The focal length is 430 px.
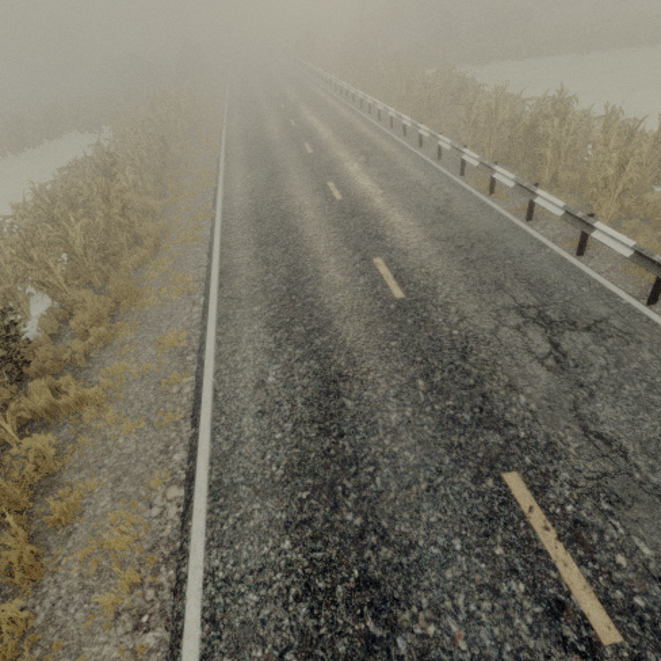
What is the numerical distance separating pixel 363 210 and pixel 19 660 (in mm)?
11073

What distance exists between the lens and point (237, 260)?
10658 mm

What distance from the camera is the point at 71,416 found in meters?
6.76

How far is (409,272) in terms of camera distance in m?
8.94

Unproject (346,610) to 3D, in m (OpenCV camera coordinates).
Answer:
(0.15, 2.65, 3.88)

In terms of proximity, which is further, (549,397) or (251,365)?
(251,365)

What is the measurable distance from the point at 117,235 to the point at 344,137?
37.1 feet

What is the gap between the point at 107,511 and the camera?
212 inches

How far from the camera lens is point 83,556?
4.85 meters

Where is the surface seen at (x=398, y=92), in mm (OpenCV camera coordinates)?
(3977, -13708, 26644)

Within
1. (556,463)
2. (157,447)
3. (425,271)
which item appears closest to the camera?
(556,463)

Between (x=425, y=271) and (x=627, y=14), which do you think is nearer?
(x=425, y=271)

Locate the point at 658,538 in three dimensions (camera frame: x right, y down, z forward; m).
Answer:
(3.19, 2.03, 4.08)

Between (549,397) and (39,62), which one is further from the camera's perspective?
(39,62)

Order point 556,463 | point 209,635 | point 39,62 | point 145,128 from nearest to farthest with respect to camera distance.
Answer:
point 209,635
point 556,463
point 145,128
point 39,62

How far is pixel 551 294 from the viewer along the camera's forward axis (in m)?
7.81

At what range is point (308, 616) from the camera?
12.7ft

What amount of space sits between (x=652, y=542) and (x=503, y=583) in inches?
60.1

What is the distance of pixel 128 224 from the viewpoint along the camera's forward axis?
12.2 m

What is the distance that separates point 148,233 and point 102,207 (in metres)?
2.16

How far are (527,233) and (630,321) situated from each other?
11.9 ft

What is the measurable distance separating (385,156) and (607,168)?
8243mm
